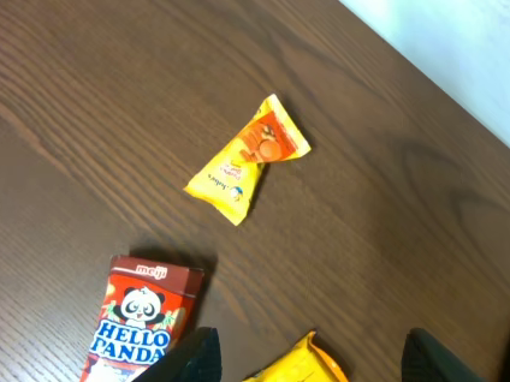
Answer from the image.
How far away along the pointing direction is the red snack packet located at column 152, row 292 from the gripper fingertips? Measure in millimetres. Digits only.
181
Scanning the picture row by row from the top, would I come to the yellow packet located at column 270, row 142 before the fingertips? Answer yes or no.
Yes
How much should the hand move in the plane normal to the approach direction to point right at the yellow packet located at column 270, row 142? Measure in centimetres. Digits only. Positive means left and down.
3.7, 3.6
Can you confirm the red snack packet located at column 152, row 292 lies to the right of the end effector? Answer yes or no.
No
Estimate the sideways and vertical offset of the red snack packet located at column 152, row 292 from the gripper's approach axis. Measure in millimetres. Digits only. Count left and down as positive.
126, 126
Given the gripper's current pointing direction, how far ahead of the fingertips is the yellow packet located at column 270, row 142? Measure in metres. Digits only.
0.296
